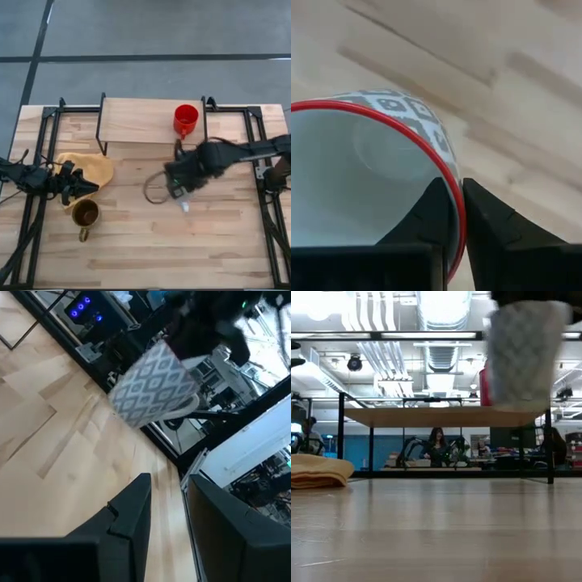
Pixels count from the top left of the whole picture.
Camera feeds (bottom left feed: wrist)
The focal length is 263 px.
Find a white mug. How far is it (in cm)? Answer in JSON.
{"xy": [151, 382], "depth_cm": 32.3}
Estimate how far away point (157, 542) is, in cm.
40.1
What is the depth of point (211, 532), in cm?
8.0
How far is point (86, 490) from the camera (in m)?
0.342
